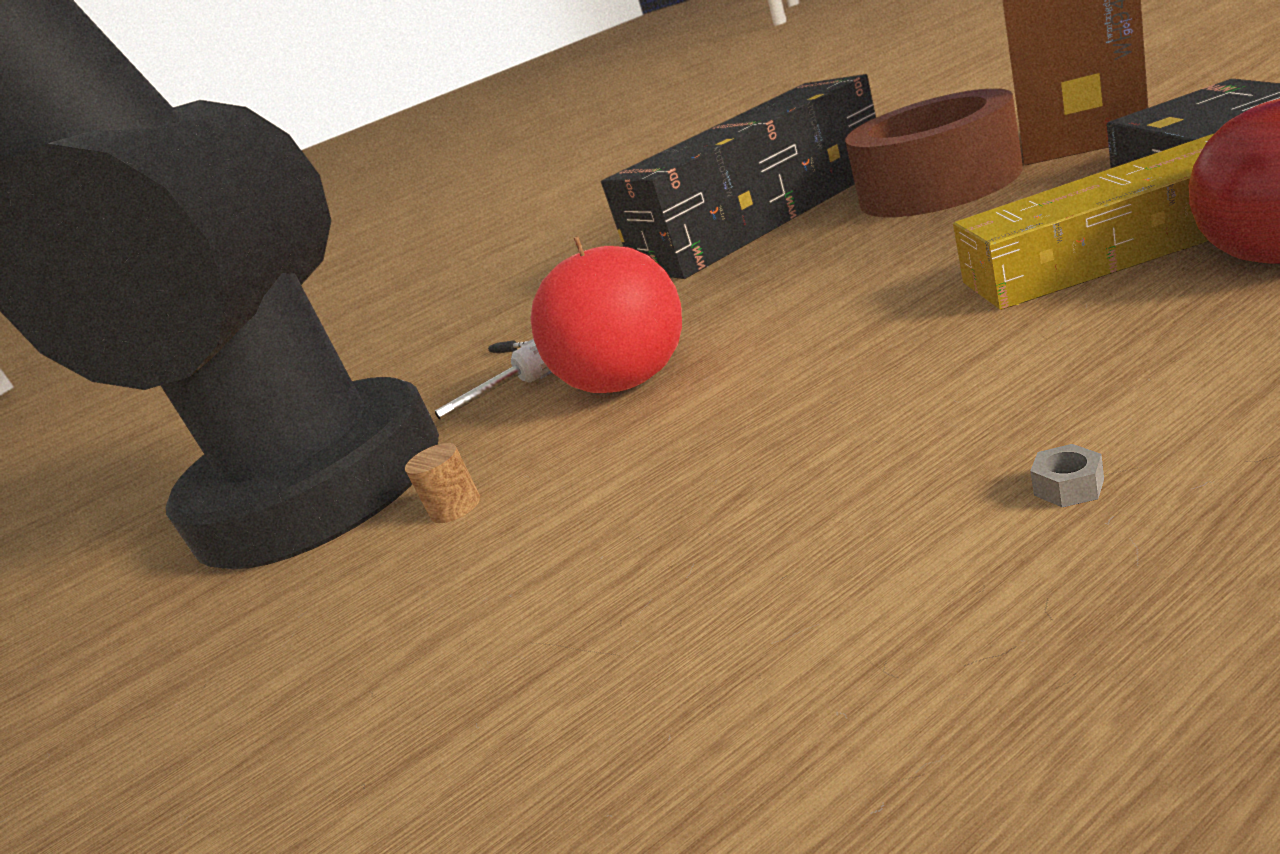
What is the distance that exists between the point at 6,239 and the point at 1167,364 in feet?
1.552

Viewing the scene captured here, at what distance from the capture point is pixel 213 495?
0.444m

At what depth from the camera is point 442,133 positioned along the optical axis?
2.397 m

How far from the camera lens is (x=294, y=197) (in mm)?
441

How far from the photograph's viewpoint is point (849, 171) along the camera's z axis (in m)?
0.671

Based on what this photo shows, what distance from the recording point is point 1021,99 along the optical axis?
56.5 centimetres

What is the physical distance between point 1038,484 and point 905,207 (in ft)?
1.082

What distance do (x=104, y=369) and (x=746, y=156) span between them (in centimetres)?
41.8

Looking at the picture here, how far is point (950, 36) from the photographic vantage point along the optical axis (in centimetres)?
111.0

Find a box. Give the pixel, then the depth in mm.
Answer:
[740,176], 618 mm

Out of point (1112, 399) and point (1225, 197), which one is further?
point (1225, 197)

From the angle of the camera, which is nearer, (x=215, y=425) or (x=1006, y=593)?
(x=1006, y=593)

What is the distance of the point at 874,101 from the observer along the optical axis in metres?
0.919

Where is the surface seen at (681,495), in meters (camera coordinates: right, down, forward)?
(0.017, 0.028, 0.365)

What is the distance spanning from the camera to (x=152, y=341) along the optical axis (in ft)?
1.283

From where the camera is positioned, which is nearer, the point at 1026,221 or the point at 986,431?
the point at 986,431

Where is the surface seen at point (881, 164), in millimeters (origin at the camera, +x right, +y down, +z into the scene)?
(156, -169, 567)

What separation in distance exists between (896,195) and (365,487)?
377 millimetres
